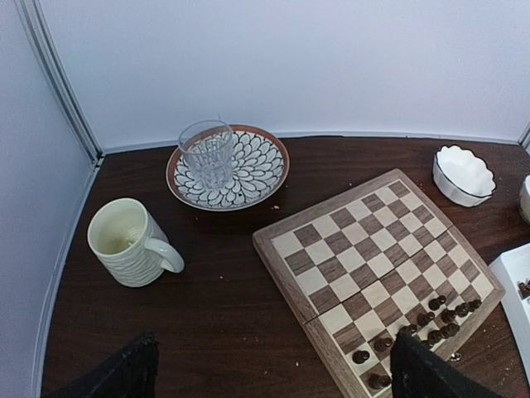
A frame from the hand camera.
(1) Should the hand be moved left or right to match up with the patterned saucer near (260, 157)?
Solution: left
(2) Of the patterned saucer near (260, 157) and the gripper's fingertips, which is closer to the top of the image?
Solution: the patterned saucer near (260, 157)
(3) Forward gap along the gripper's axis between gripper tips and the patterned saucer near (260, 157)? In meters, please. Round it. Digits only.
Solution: 0.43
